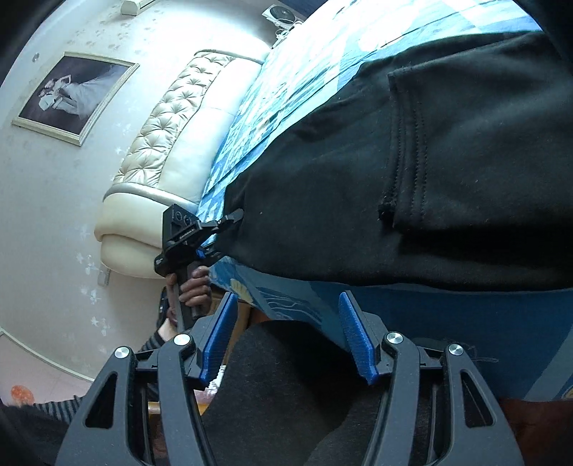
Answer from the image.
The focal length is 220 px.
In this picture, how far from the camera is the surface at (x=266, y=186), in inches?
The surface at (x=266, y=186) sits about 10.2 inches away.
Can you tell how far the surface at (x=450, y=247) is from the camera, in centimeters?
About 9.0 centimeters from the camera.
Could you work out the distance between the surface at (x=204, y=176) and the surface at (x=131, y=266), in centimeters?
About 56.4 centimeters.
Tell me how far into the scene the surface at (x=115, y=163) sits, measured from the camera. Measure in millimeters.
It's 987 millimeters away.
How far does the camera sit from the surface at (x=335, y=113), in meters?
Maybe 0.192 meters.
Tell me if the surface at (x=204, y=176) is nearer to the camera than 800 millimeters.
No
